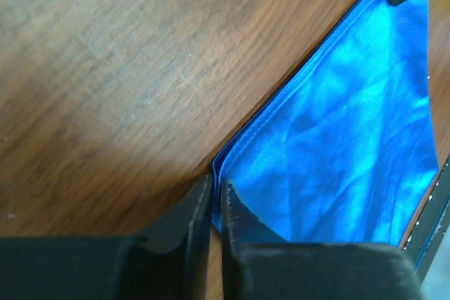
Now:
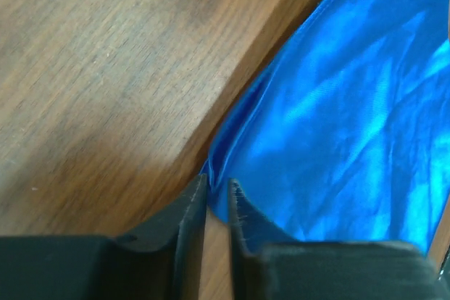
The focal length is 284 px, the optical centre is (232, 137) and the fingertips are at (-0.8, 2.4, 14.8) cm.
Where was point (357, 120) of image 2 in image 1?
[351, 156]
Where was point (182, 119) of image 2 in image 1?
[199, 138]
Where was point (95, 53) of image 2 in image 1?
[113, 49]
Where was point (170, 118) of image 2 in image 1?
[186, 135]
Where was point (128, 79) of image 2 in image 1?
[146, 85]
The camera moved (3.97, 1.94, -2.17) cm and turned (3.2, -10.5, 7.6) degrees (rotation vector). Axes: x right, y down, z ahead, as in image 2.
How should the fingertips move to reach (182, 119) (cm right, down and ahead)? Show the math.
In image 1: (199, 138)
Lens distortion: small
With the camera's turn undone = (199, 138) rotated by (-3.2, 10.5, -7.6) degrees = (253, 155)
Disparity in x = 253 - 182 = 71 px
Pixels from centre = 253 - 232 = 21 px
Depth = (focal length * move right - pixels from centre * move ahead) / disparity = (284 * 3.97 - 21 * (-2.17)) / 71 = (1127.48 - (-45.57)) / 71 = 1173.05 / 71 = 16.5 cm
Right of the camera = (x - centre x) * depth / focal length = (182 - 232) * 16.5 / 284 = -2.9 cm
Down from the camera = (y - centre y) * depth / focal length = (119 - 137) * 16.5 / 284 = -1.0 cm
Offset = (right, down, depth) - fingertips = (-2.9, -1.0, 16.5) - (-0.8, 2.4, 14.8) = (-2.1, -3.4, 1.7) cm
Between the fingers? no
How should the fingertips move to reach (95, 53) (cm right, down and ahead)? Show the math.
In image 1: (113, 49)
Lens distortion: small
With the camera's turn undone = (113, 49) rotated by (-3.2, 10.5, -7.6) degrees = (163, 83)
Disparity in x = 163 - 95 = 68 px
Pixels from centre = 163 - 232 = -69 px
Depth = (focal length * move right - pixels from centre * move ahead) / disparity = (284 * 3.97 - (-69) * (-2.17)) / 68 = (1127.48 - 149.73) / 68 = 977.75 / 68 = 14.4 cm
Right of the camera = (x - centre x) * depth / focal length = (95 - 232) * 14.4 / 284 = -6.9 cm
Down from the camera = (y - centre y) * depth / focal length = (53 - 137) * 14.4 / 284 = -4.3 cm
Offset = (right, down, depth) - fingertips = (-6.9, -4.3, 14.4) - (-0.8, 2.4, 14.8) = (-6.1, -6.7, -0.4) cm
Between the fingers? no
